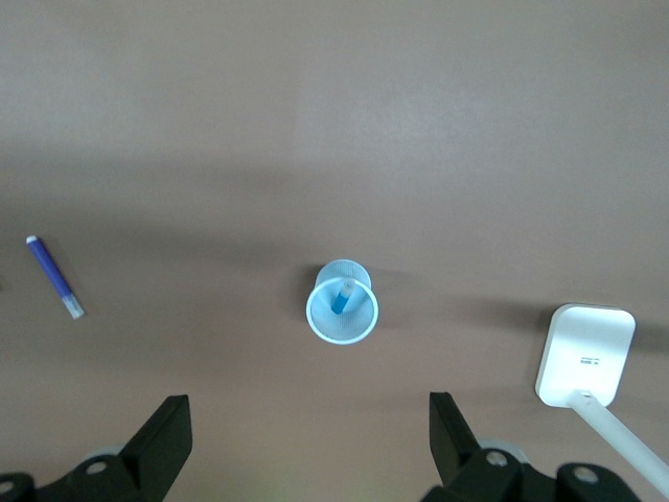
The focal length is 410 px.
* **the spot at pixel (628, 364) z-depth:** 621 millimetres
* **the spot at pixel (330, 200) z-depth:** 562 millimetres
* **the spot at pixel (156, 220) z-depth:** 573 millimetres
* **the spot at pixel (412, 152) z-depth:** 544 millimetres
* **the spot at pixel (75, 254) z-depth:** 588 millimetres
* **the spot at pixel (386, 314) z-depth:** 605 millimetres
